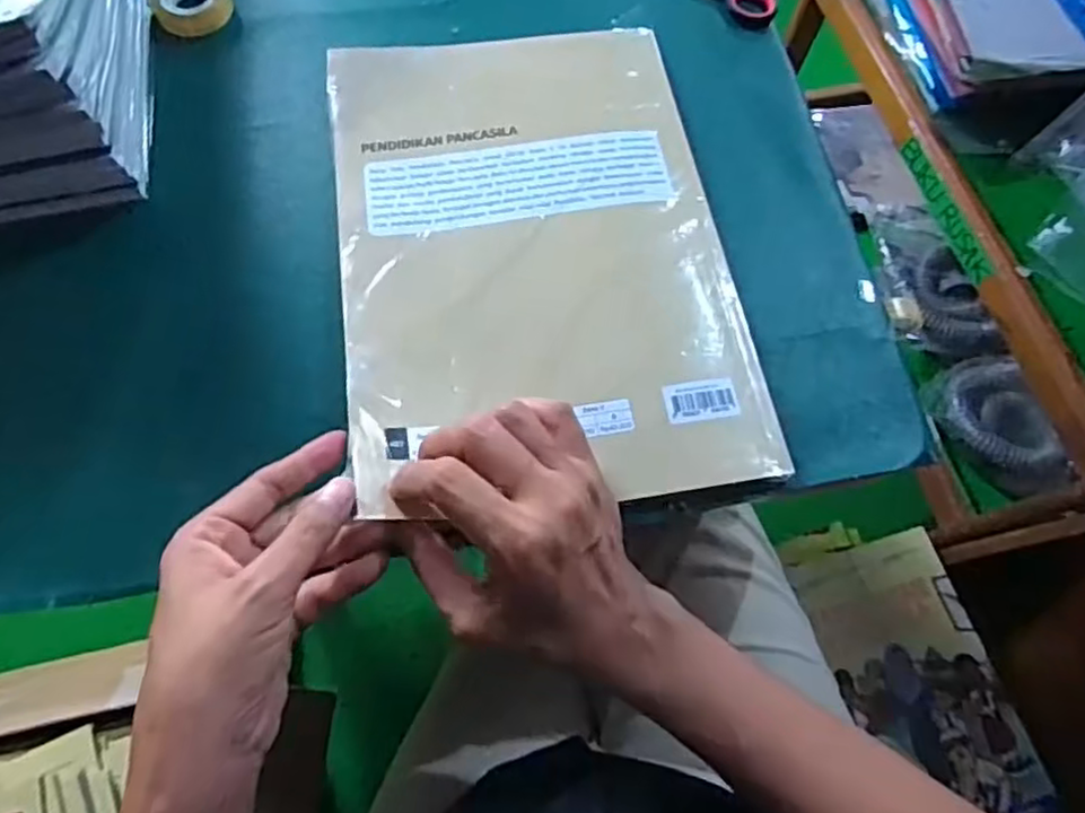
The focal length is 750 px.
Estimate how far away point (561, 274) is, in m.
0.400
